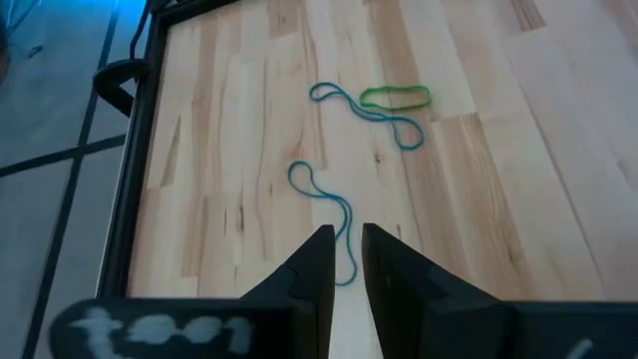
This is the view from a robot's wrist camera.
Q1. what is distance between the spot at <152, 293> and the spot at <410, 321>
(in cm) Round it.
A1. ~36 centimetres

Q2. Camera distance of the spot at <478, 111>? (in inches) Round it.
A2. ~12 inches

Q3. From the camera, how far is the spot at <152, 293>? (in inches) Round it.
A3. ~14 inches

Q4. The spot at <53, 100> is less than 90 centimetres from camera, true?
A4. No

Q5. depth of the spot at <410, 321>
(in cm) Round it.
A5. ~7 centimetres

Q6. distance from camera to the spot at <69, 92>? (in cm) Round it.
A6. ~219 centimetres

